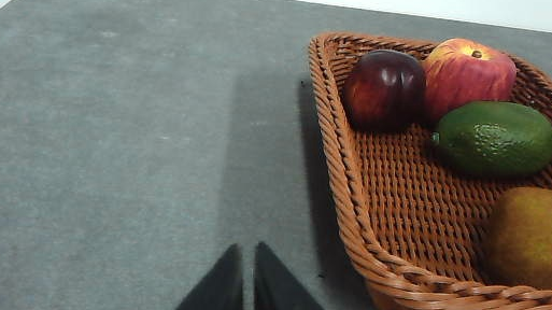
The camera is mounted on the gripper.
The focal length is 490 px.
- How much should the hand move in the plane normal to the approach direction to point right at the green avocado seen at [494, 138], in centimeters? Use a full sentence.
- Aligning the claw with the green avocado seen at [494, 138] in the gripper's frame takes 16.1 cm to the right and 4.2 cm down.
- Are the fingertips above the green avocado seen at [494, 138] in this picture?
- No.
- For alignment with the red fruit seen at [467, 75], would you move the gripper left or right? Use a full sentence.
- From the hand's current position, the red fruit seen at [467, 75] is to the right.
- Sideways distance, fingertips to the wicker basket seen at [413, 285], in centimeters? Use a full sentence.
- To line the gripper up with the wicker basket seen at [413, 285], it needs to move 6.4 cm to the right.
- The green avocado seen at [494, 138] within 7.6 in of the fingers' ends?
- No.
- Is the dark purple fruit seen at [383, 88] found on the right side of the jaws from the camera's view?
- Yes.
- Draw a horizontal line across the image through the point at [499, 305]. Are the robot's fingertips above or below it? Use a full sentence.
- In the image, the robot's fingertips are above the point at [499, 305].
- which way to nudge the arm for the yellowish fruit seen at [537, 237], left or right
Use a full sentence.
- To bring the tool in line with the yellowish fruit seen at [537, 237], nudge it right.
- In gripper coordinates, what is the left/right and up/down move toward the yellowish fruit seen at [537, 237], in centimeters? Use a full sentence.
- The in-plane displacement from the gripper axis to the yellowish fruit seen at [537, 237] amounts to 14.0 cm to the right and 5.7 cm down.
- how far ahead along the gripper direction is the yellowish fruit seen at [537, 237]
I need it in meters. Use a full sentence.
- For the fingertips to be even with the yellowish fruit seen at [537, 237], the arm must advance 0.103 m.
